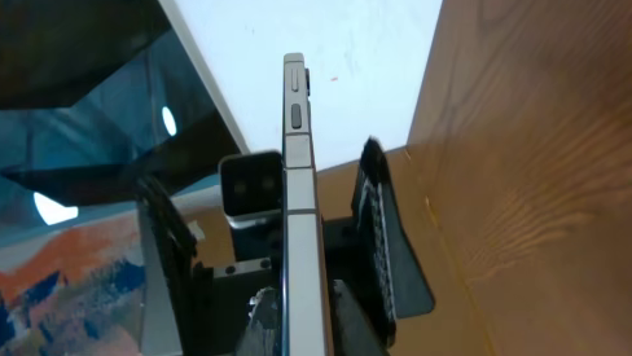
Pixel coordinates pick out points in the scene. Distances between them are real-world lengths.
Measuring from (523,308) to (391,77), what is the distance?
413mm

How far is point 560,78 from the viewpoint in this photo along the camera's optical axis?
1.330 ft

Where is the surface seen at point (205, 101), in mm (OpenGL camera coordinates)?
(-192, 132, -715)

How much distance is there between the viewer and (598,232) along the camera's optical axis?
1.386 ft

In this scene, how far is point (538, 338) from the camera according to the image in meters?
0.626

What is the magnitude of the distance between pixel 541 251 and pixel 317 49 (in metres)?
0.400

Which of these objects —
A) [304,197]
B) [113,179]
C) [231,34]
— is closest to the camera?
[304,197]

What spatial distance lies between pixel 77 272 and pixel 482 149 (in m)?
0.831

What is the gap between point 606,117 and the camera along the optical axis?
1.195 feet

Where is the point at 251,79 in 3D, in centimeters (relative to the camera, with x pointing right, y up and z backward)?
(-9.8, 15.0, -63.3)

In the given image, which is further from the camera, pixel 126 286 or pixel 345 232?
pixel 126 286

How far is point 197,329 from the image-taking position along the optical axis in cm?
18.8

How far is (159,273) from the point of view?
0.174m

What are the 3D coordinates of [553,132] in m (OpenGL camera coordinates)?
(0.243, 0.047, -0.442)

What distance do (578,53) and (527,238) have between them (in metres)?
0.271

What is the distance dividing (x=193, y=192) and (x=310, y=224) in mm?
945

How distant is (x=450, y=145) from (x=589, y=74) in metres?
0.360

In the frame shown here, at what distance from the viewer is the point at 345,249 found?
0.222 metres

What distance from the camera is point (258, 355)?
6.8 centimetres

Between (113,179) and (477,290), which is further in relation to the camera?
(113,179)

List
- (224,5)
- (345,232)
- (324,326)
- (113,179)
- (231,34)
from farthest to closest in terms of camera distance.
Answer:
(113,179), (231,34), (224,5), (345,232), (324,326)

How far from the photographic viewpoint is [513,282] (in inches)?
25.66

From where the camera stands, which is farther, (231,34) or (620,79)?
(231,34)
